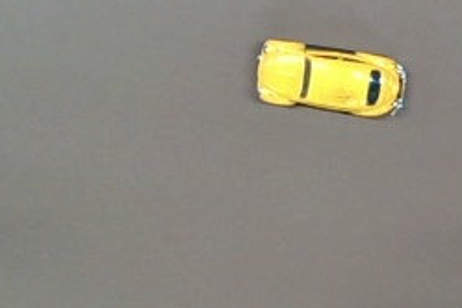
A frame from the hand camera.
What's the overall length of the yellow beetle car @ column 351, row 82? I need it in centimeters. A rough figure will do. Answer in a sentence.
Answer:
Measured along its longest side, the yellow beetle car @ column 351, row 82 is about 11 cm.
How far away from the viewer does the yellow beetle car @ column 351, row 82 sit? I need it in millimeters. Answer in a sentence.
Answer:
The camera sees the yellow beetle car @ column 351, row 82 at a depth of 514 mm.
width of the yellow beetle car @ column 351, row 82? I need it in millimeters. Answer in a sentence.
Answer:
A grasp on the yellow beetle car @ column 351, row 82 requires a jaw opening of about 43 mm.
